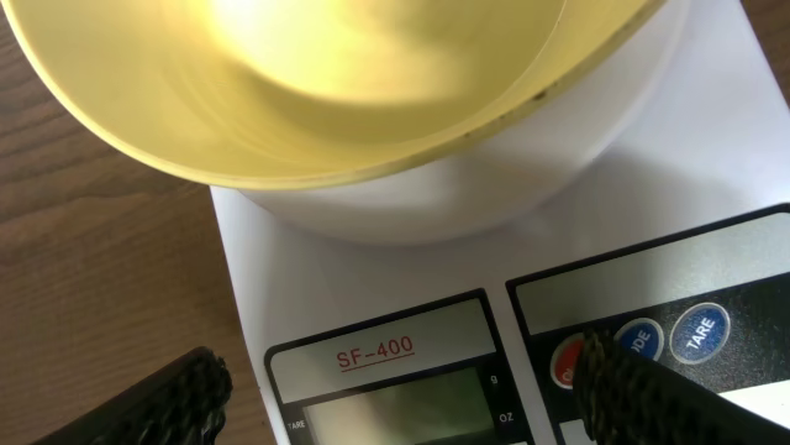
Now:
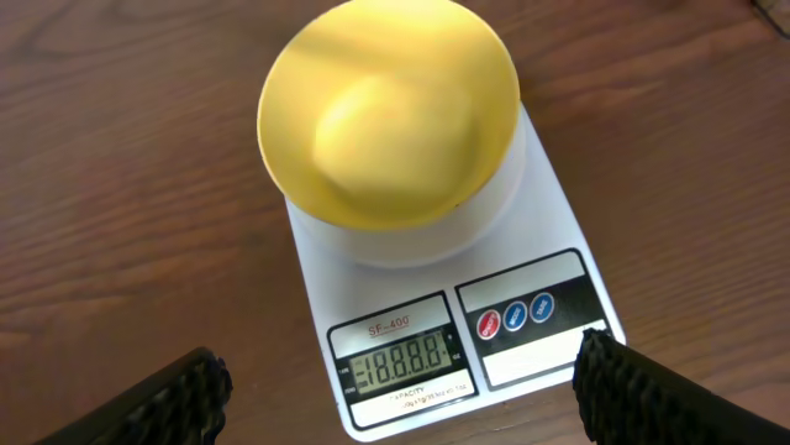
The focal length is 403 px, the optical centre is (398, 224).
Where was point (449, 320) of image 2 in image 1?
[494, 349]
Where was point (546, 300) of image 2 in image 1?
[711, 320]
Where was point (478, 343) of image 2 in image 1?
[551, 394]
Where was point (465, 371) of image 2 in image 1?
[523, 444]
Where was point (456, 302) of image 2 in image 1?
[508, 313]
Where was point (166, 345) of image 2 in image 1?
[53, 343]
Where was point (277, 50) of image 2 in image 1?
out of view
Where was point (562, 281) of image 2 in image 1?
[754, 278]
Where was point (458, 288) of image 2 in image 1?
[514, 287]
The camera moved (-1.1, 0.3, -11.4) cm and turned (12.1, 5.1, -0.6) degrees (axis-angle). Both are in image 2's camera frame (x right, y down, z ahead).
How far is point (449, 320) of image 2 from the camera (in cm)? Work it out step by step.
Same point in image 1: (494, 349)
Lens distortion: small
With the camera's turn undone = (494, 349) rotated by (-12.1, -5.1, 0.6) degrees = (462, 448)
Shift in y = 448 - 320 = 128 px
Pixels from centre = 448 - 224 = 224 px
Depth = (focal length · move down - pixels from centre · move ahead) / shift = (403 · 0.3 - 224 · (-11.4)) / 128 = (120.9 - (-2553.6)) / 128 = 2674.5 / 128 = 20.9 cm
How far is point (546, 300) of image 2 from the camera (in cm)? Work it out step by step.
Same point in image 1: (711, 320)
Lens distortion: small
With the camera's turn undone = (711, 320) rotated by (-12.1, -5.1, 0.6) degrees = (676, 410)
Shift in x = 676 - 546 = 130 px
Pixels from centre = 676 - 398 = 278 px
Depth = (focal length · move right - pixels from centre · move ahead) / shift = (403 · (-1.1) - 278 · (-11.4)) / 130 = (-443.3 - (-3169.2)) / 130 = 2725.9 / 130 = 21.0 cm
